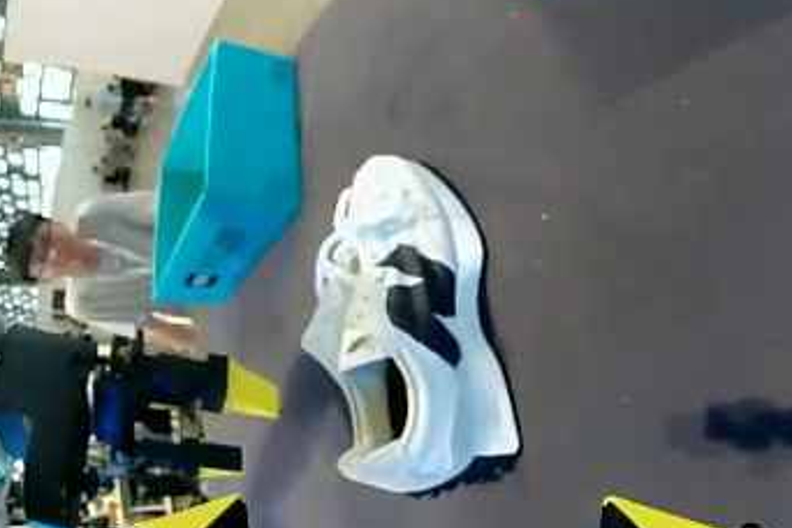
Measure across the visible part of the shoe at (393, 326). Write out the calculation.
Real size ≈ 13.6 cm
Opposite edges: (302, 344), (477, 310)
Apparent size = √((477 − 302)² + (344 − 310)²) = 178 px
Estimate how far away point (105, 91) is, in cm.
542.4
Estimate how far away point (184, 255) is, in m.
0.674
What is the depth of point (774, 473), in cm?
20.9
